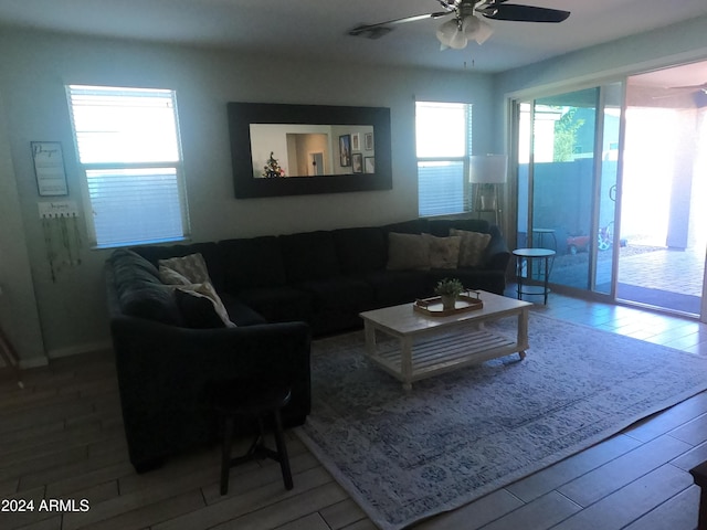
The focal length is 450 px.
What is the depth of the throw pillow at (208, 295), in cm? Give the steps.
Endpoints: (178, 284), (235, 326)
Real size ≈ 37.3 cm
Size in pixels = √((235 − 178)² + (326 − 284)²) = 71 px
Distance from the camera = focal length × real size ÷ size in pixels = 450 × 37.3 ÷ 71 = 236.4 cm
